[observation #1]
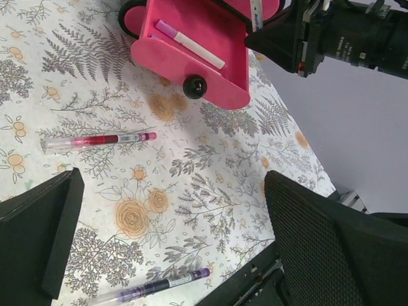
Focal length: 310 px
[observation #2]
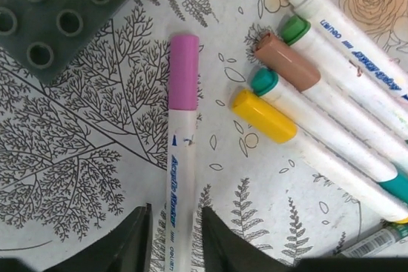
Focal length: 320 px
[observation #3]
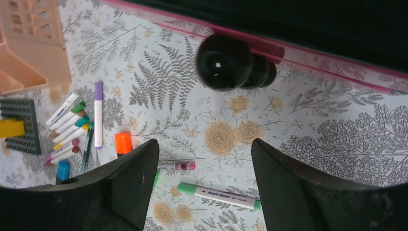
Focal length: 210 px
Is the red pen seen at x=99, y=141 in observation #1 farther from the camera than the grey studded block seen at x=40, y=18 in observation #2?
yes

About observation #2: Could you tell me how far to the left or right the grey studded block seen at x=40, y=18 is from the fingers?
4.8 cm to the left

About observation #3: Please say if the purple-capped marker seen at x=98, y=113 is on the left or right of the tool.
left

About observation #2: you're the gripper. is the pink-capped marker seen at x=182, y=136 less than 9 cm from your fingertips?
yes

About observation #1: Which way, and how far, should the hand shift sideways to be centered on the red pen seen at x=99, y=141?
8.2 cm to the left

